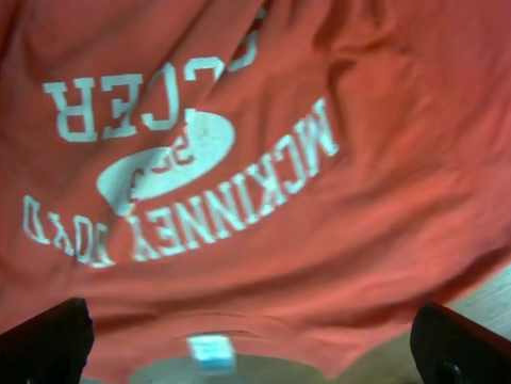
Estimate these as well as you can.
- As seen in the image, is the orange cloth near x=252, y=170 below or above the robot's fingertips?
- above
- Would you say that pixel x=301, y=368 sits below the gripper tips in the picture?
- yes
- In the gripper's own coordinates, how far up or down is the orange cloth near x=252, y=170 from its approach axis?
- 0.028 metres down
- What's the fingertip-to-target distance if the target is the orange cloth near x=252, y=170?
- 0.187 metres
